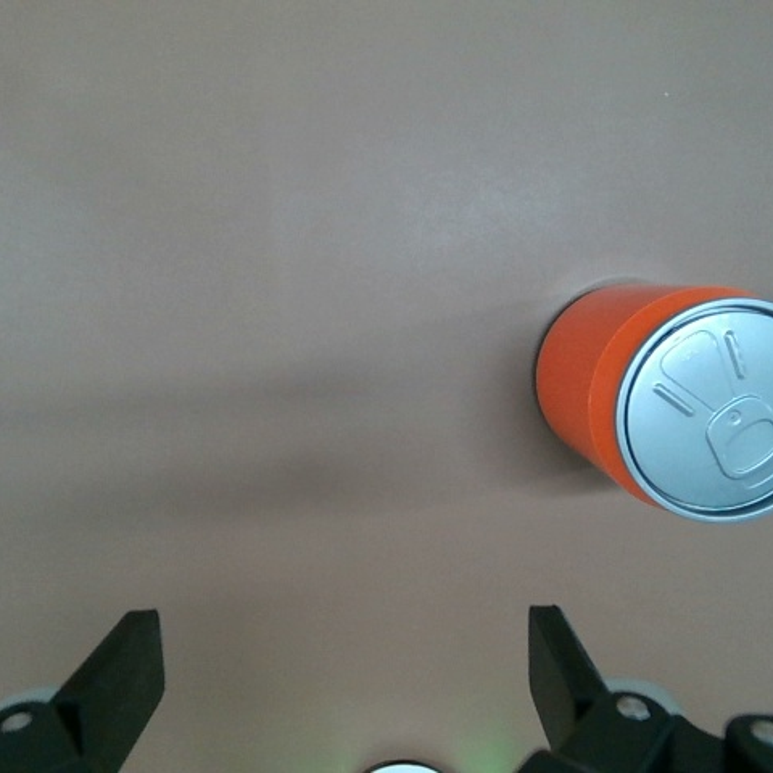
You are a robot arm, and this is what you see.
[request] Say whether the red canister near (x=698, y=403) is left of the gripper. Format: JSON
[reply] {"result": false}
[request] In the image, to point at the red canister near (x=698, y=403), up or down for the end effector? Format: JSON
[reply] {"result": "up"}
